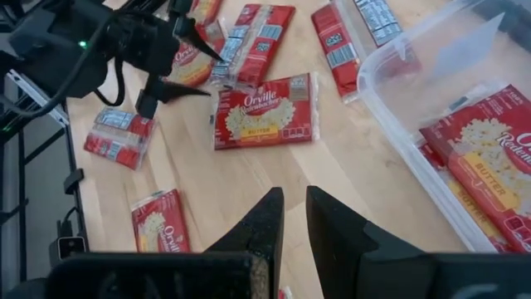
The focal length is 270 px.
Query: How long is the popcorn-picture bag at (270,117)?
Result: 16.7 centimetres
